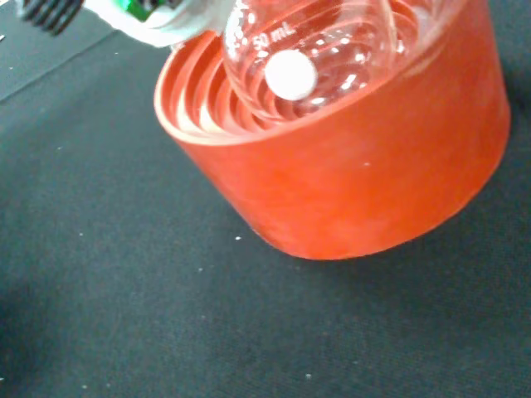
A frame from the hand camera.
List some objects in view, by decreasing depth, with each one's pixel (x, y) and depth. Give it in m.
clear glass flask: [285, 59], 0.131 m
orange flask stand: [377, 167], 0.119 m

